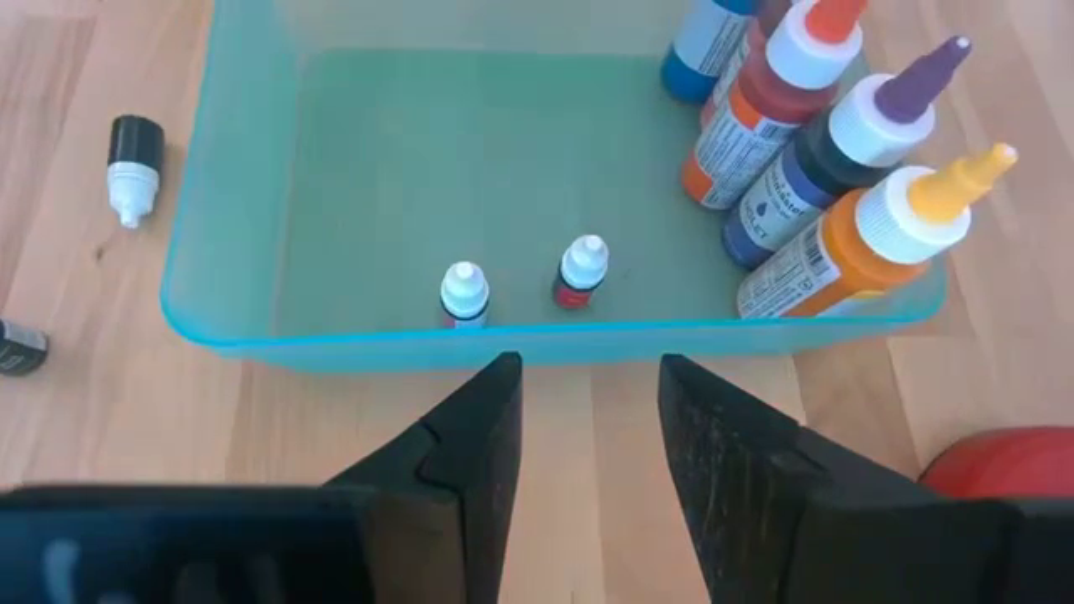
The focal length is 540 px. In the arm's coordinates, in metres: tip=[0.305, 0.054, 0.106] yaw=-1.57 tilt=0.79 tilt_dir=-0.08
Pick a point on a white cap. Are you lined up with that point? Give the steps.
White cap: at (464, 287)
Going straight down, the gripper lands at: (535, 467)
Error right in the picture ≈ -0.030 m
Error up in the picture ≈ 0.056 m
Picture right, in the arm's axes = (cos(yaw), sin(yaw)) = (cos(-1.57), sin(-1.57)) = (0.001, -1.000)
Picture up, in the arm's axes = (-sin(yaw), cos(yaw)) = (1.000, 0.001)
Move = error right × picture right + error up × picture up = -0.030 × (0.001, -1.000) + 0.056 × (1.000, 0.001) = (0.056, 0.030) m
Goal = tip + move = (0.305, 0.054) + (0.056, 0.030) = (0.361, 0.084) m
Length of the move = √(0.056² + 0.030²) = 0.064 m
Lined up (within 0.02 m)? 0.064 ≥ 0.02, so no
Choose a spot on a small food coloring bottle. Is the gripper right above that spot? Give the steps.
Small food coloring bottle: at (583, 265)
Going straight down, the gripper lands at: (535, 467)
Error right in the picture ≈ 0.014 m
Error up in the picture ≈ 0.069 m
Picture right, in the arm's axes = (cos(yaw), sin(yaw)) = (cos(-1.57), sin(-1.57)) = (0.001, -1.000)
Picture up, in the arm's axes = (-sin(yaw), cos(yaw)) = (1.000, 0.001)
Move = error right × picture right + error up × picture up = 0.014 × (0.001, -1.000) + 0.069 × (1.000, 0.001) = (0.069, -0.014) m
Goal = tip + move = (0.305, 0.054) + (0.069, -0.014) = (0.374, 0.040) m
Length of the move = √(0.069² + (-0.014)²) = 0.070 m
Lined up (within 0.02 m)? 0.070 ≥ 0.02, so no
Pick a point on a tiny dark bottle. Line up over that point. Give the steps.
Tiny dark bottle: at (24, 343)
Going straight down, the gripper lands at: (535, 467)
Error right in the picture ≈ -0.190 m
Error up in the picture ≈ 0.038 m
Picture right, in the arm's axes = (cos(yaw), sin(yaw)) = (cos(-1.57), sin(-1.57)) = (0.001, -1.000)
Picture up, in the arm's axes = (-sin(yaw), cos(yaw)) = (1.000, 0.001)
Move = error right × picture right + error up × picture up = -0.190 × (0.001, -1.000) + 0.038 × (1.000, 0.001) = (0.038, 0.190) m
Goal = tip + move = (0.305, 0.054) + (0.038, 0.190) = (0.343, 0.244) m
Length of the move = √(0.038² + 0.190²) = 0.194 m
Already lined up (within 0.02 m)? 0.194 ≥ 0.02, so no
